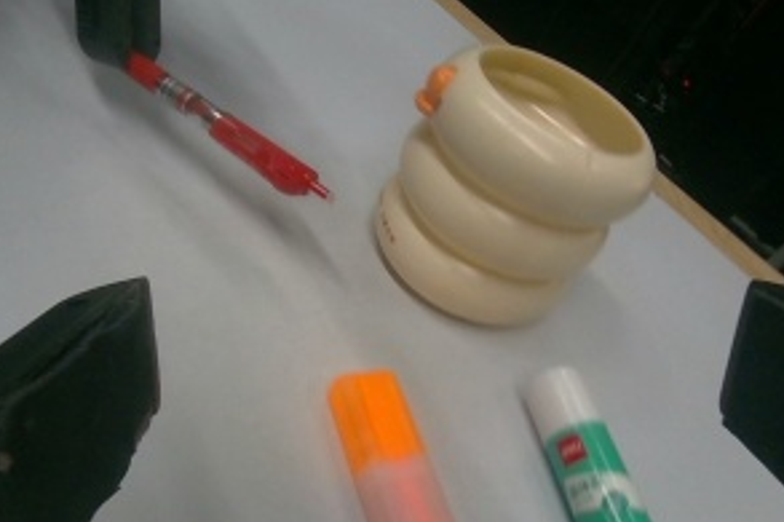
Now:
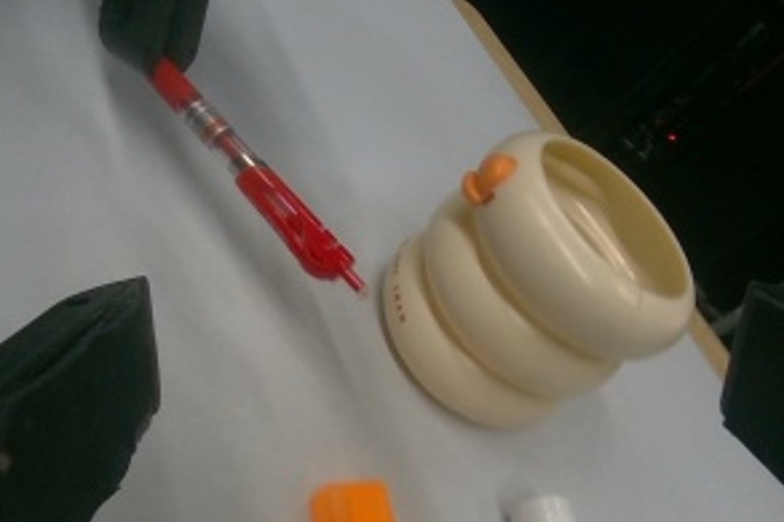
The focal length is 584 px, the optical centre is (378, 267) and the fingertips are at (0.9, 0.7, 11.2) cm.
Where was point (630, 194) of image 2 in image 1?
[583, 87]
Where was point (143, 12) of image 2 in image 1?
[107, 15]
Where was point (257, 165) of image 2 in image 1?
[224, 116]
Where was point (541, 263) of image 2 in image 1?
[493, 146]
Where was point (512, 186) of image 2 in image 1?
[456, 87]
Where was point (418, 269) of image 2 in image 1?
[399, 193]
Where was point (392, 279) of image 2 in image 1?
[379, 211]
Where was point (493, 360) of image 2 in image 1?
[482, 257]
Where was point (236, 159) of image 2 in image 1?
[206, 115]
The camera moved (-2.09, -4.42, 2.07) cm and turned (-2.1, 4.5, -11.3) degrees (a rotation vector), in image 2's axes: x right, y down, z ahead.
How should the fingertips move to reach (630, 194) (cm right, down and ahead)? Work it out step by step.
Same point in image 1: (583, 87)
Lens distortion: small
Without the rotation = (583, 87) rotated by (2.1, -4.5, 11.3) degrees = (567, 107)
Disparity in y = 107 − 194 = -87 px
Pixels from centre = 107 − 267 = -160 px
Depth = (focal length × move down − pixels from centre × move ahead) / disparity = (584 × (-4.42) − (-160) × 2.07) / (-87) = (-2581.28 − (-331.2)) / (-87) = -2250.08 / (-87) = 25.9 cm
Right of the camera = (x − centre x) × depth / focal length = (630 − 378) × 25.9 / 584 = 11.2 cm
Down from the camera = (y − centre y) × depth / focal length = (194 − 267) × 25.9 / 584 = -3.2 cm
Offset = (right, down, depth) − fingertips = (11.2, -3.2, 25.9) − (0.9, 0.7, 11.2) = (10.3, -3.9, 14.7) cm
Would the fingertips close on that exact spot? no
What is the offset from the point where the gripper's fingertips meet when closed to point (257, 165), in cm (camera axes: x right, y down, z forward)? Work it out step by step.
Same point in image 1: (224, 116)
Lens distortion: small
Without the rotation = (224, 116) rotated by (2.1, -4.5, 11.3) degrees = (208, 56)
Disparity in y = 56 − 165 = -109 px
Pixels from centre = 56 − 267 = -211 px
Depth = (focal length × move down − pixels from centre × move ahead) / disparity = (584 × (-4.42) − (-211) × 2.07) / (-109) = (-2581.28 − (-436.77)) / (-109) = -2144.51 / (-109) = 19.7 cm
Right of the camera = (x − centre x) × depth / focal length = (257 − 378) × 19.7 / 584 = -4.1 cm
Down from the camera = (y − centre y) × depth / focal length = (165 − 267) × 19.7 / 584 = -3.4 cm
Offset = (right, down, depth) − fingertips = (-4.1, -3.4, 19.7) − (0.9, 0.7, 11.2) = (-5.0, -4.1, 8.5) cm
Would the fingertips close on that exact spot? no
